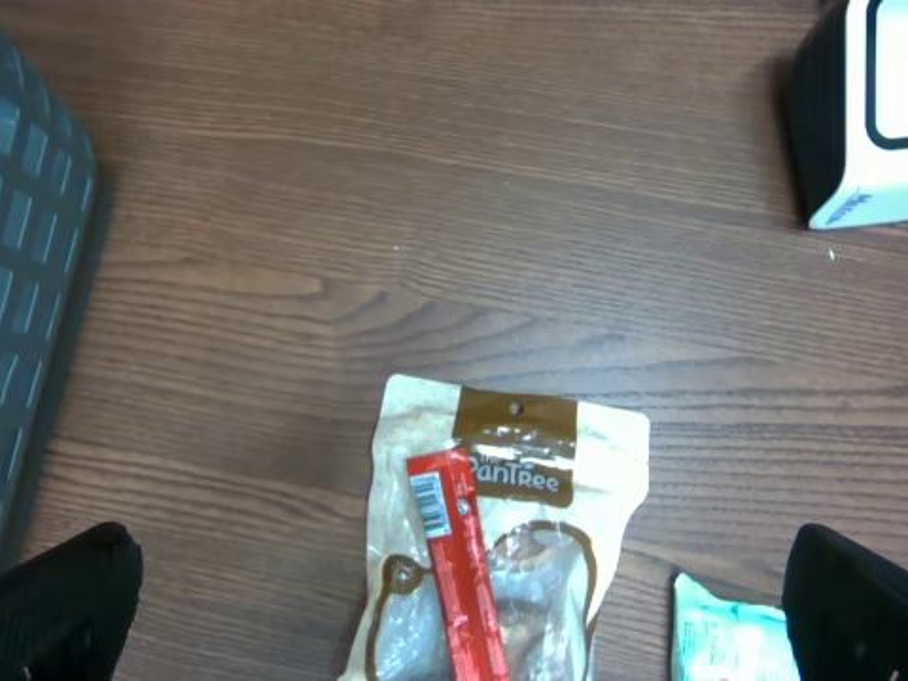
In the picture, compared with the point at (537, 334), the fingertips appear lower.
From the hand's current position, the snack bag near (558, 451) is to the right.
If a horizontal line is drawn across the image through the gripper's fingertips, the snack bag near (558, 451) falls above it.
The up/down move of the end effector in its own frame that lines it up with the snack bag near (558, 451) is 13.2 cm down.
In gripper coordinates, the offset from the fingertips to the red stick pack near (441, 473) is 0.7 cm left, 13.3 cm down and 19.1 cm forward.
